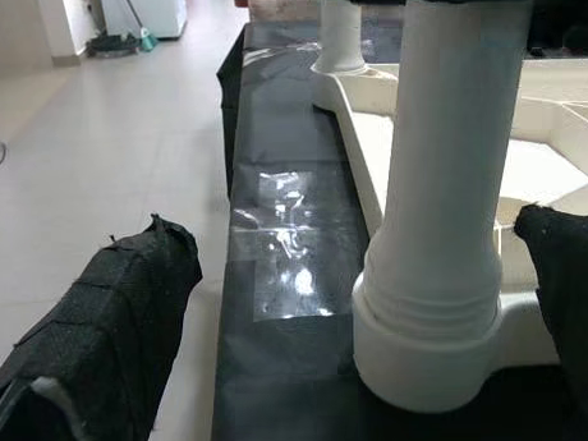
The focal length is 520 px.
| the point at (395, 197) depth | 17 cm |
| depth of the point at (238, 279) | 28 cm |
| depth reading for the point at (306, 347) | 24 cm |
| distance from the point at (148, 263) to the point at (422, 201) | 10 cm |
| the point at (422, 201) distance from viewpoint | 16 cm |
